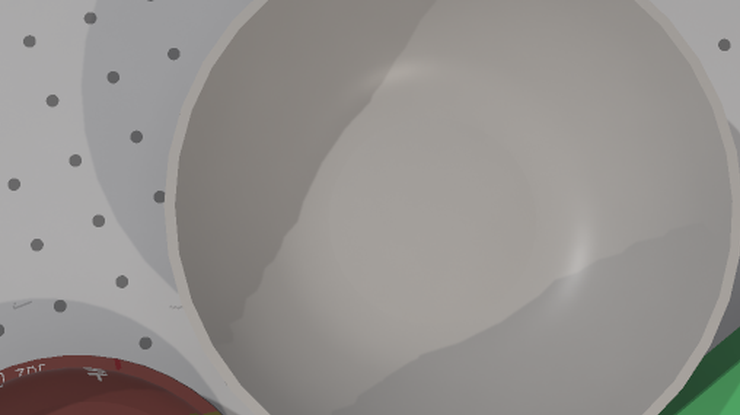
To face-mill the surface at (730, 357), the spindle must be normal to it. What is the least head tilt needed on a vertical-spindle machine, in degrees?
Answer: 89 degrees
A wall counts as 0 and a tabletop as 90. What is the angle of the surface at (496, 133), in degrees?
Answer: 84 degrees
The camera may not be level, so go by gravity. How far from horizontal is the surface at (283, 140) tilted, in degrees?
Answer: 41 degrees
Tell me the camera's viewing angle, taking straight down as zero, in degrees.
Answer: 8 degrees
